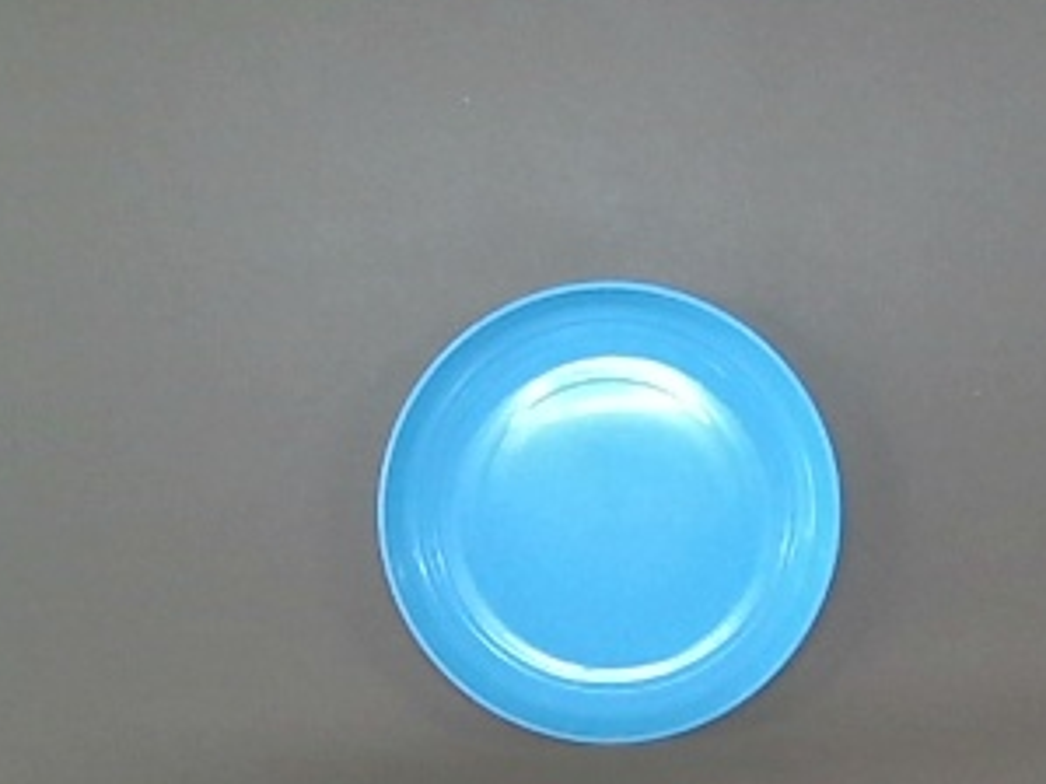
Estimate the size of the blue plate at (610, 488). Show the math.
Actual size: about 19.5 cm
Edge pixels: (610, 285), (610, 740)
Size in the image = 740 - 285 = 455 px
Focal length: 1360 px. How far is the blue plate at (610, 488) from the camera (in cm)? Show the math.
Depth = focal length * actual size / size in the image = 1360 * 19.5 / 455 = 58.3 cm
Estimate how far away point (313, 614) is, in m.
0.605
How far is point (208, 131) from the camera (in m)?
0.591
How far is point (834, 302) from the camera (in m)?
0.598
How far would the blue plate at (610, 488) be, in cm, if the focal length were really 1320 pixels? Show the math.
Depth = focal length * actual size / size in the image = 1320 * 19.5 / 455 = 56.6 cm
